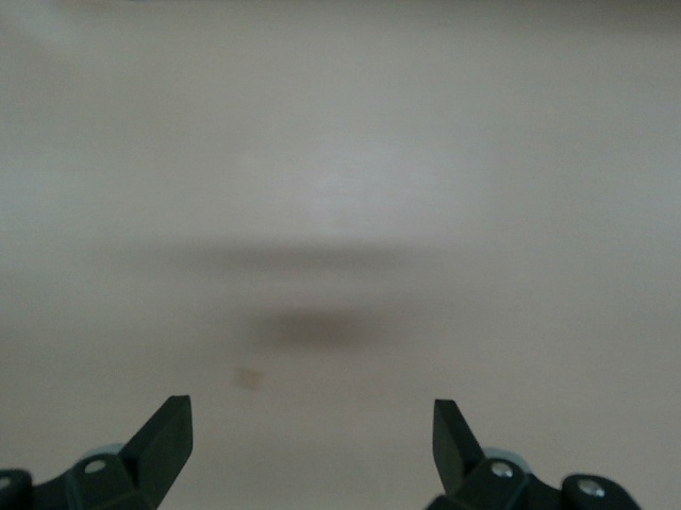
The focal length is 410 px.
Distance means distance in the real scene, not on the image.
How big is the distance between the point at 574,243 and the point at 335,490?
1.326 feet

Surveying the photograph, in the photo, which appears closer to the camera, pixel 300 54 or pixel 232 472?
pixel 300 54

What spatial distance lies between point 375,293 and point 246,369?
0.567ft

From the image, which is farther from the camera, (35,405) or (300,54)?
(35,405)

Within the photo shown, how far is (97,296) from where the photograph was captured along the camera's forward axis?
46.4cm

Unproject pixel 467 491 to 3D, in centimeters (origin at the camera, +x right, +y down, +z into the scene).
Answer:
(2.9, 5.5, 9.5)

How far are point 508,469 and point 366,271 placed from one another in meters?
0.36

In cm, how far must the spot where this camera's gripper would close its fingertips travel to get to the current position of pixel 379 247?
31.1

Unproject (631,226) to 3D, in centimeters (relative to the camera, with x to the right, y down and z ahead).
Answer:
(32.7, -3.4, 46.3)

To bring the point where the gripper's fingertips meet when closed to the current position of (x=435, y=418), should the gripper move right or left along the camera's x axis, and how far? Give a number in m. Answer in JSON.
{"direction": "right", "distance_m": 0.043}

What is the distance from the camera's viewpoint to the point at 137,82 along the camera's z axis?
0.44 m

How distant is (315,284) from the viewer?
18.35 inches

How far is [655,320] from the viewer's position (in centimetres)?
47.6

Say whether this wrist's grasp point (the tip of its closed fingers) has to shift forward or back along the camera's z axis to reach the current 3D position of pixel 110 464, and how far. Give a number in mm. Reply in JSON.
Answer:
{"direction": "back", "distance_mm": 58}

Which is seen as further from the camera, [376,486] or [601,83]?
[376,486]

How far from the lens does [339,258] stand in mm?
463

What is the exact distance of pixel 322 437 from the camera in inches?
19.18

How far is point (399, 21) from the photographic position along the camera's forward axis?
1.427ft

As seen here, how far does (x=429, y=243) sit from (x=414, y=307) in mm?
75

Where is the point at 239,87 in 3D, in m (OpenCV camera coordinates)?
(-0.111, -0.182, 0.440)

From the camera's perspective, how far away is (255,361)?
0.47 meters

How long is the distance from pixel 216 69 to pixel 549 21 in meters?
0.36

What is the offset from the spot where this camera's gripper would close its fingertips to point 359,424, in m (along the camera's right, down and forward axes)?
(0.030, 0.139, 0.322)

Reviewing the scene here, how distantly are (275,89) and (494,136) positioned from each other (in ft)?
0.80

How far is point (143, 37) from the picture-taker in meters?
0.43
